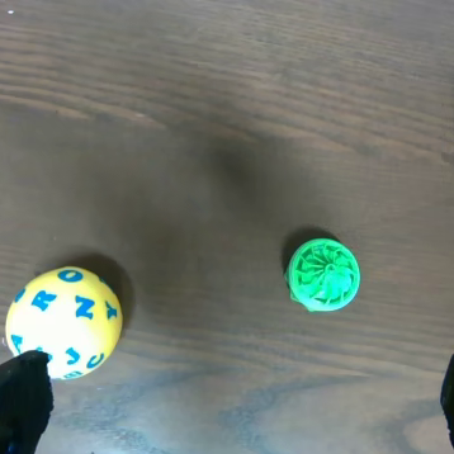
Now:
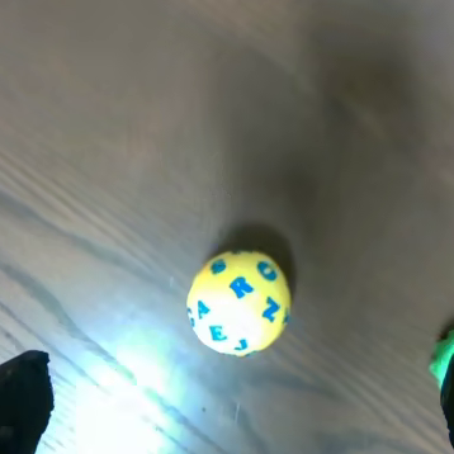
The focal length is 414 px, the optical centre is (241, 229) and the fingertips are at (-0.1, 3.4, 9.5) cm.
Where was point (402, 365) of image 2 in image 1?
[268, 308]
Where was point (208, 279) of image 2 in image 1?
[12, 310]
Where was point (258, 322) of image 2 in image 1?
[77, 326]
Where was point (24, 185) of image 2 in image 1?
out of view
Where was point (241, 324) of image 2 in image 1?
[59, 335]
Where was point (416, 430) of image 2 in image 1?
[310, 360]
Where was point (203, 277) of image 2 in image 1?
[11, 311]
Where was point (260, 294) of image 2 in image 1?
[66, 297]
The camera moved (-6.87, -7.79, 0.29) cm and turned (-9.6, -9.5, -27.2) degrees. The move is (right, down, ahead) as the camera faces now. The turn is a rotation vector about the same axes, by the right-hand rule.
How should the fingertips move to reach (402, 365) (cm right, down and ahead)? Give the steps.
In image 1: (268, 308)
Lens distortion: small
Corrected for the turn = (268, 308) rotated by (9.6, 9.5, 27.2) degrees = (311, 260)
Shift in y = 260 - 365 = -105 px
Pixels from centre = 260 - 229 = 31 px
Depth = (focal length * move down - pixels from centre * move ahead) / shift = (414 * (-7.79) - 31 * 0.29) / (-105) = (-3225.06 - 8.99) / (-105) = -3234.05 / (-105) = 30.8 cm
Right of the camera: about 12.2 cm
Down from the camera: about 10.3 cm
From the fingertips = (right, down, depth) - fingertips = (12.2, 10.3, 30.8) - (-0.1, 3.4, 9.5) = (12.3, 6.9, 21.3) cm
Between the fingers? no
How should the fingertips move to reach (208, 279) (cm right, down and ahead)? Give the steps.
In image 1: (12, 310)
Lens distortion: small
Corrected for the turn = (12, 310) rotated by (9.6, 9.5, 27.2) degrees = (97, 149)
Shift in y = 149 - 279 = -130 px
Pixels from centre = 149 - 229 = -80 px
Depth = (focal length * move down - pixels from centre * move ahead) / shift = (414 * (-7.79) - (-80) * 0.29) / (-130) = (-3225.06 - (-23.2)) / (-130) = -3201.86 / (-130) = 24.6 cm
Right of the camera = (x - centre x) * depth / focal length = (208 - 241) * 24.6 / 414 = -2.0 cm
Down from the camera = (y - centre y) * depth / focal length = (279 - 229) * 24.6 / 414 = 3.0 cm
From the fingertips = (right, down, depth) - fingertips = (-2.0, 3.0, 24.6) - (-0.1, 3.4, 9.5) = (-1.9, -0.4, 15.1) cm
Between the fingers? no
